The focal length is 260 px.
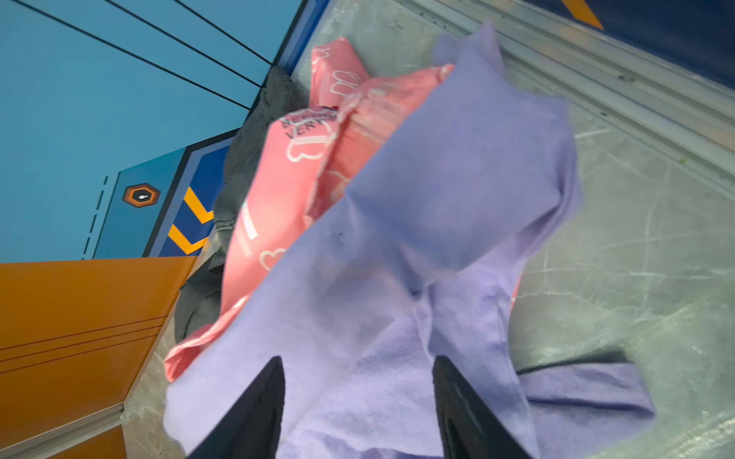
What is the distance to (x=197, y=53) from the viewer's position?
0.325 meters

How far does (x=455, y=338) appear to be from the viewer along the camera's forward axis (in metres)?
0.158

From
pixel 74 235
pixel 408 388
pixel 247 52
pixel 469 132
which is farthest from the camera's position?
pixel 74 235

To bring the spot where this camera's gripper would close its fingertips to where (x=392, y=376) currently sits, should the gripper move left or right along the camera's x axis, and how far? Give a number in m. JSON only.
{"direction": "right", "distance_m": 0.021}

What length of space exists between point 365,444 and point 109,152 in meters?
0.436

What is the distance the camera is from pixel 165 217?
0.450 m

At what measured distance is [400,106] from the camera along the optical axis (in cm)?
12.3

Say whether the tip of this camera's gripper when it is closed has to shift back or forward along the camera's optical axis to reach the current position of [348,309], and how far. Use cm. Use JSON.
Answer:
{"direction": "forward", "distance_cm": 1.8}

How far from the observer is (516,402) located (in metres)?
0.155

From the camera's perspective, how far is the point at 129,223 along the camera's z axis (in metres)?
0.418

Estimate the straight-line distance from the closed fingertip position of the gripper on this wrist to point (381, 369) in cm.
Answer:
7.1

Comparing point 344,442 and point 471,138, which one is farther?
point 344,442

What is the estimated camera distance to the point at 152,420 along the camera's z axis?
0.594 metres

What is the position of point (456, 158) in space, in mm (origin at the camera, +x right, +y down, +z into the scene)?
(41, -26, 109)

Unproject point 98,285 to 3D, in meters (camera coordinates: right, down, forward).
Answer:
(-0.464, 0.105, 0.459)

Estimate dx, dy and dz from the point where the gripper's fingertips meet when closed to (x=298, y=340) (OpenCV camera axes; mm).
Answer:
(-26, -1, 22)

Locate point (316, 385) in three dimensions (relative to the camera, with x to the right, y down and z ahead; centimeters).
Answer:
(-2.1, 7.6, 12.8)

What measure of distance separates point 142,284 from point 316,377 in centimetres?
57.0

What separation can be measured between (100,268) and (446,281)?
57.2 centimetres

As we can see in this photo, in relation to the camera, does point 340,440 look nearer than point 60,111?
Yes

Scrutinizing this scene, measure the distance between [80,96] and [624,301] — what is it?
1.767 ft

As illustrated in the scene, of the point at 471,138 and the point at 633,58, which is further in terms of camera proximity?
the point at 633,58

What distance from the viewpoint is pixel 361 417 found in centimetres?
15.9

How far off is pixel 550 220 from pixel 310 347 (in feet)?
0.396

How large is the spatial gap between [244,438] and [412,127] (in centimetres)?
10.9

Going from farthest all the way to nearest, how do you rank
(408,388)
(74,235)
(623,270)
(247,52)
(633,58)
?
1. (74,235)
2. (247,52)
3. (633,58)
4. (623,270)
5. (408,388)

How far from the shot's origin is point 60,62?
0.867 ft
